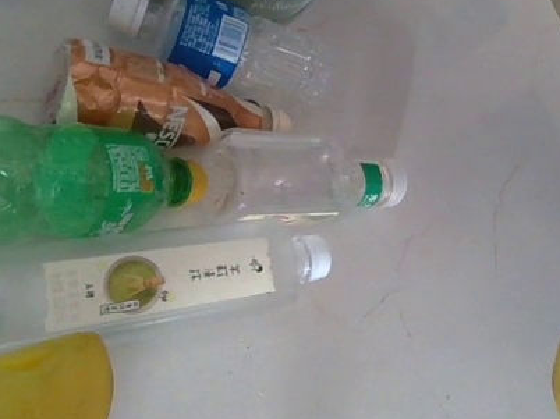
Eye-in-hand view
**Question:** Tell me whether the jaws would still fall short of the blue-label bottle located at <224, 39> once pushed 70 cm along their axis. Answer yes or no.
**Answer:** No.

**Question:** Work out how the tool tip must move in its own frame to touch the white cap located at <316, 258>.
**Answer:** Left 0.7 cm, down 14.4 cm, forward 22.6 cm.

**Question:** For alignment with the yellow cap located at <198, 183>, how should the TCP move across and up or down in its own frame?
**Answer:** Left 8.4 cm, down 9.8 cm.

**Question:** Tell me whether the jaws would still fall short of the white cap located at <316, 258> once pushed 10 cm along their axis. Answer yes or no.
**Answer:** Yes.

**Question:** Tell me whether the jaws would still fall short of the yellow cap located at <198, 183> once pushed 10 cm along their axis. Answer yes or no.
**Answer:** Yes.

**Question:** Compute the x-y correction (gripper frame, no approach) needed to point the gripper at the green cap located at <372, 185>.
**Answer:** Right 3.4 cm, down 12.7 cm.

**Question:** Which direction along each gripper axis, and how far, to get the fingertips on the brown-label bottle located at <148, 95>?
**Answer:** Left 10.7 cm, down 3.7 cm, forward 24.1 cm.

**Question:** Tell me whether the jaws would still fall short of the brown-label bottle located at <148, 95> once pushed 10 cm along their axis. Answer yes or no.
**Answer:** Yes.

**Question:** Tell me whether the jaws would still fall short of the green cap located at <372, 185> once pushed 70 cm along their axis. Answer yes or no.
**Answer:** No.

